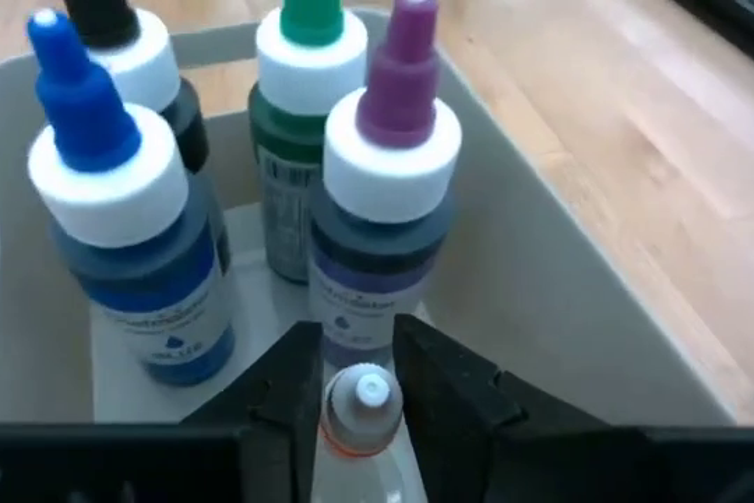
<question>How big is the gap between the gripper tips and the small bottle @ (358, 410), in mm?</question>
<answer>Around 24 millimetres, I'd say.</answer>
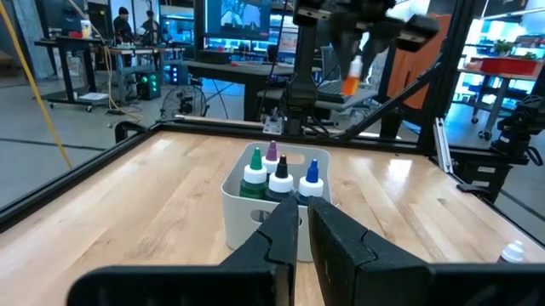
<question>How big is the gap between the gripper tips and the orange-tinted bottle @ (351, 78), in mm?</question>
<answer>Around 276 millimetres, I'd say.</answer>
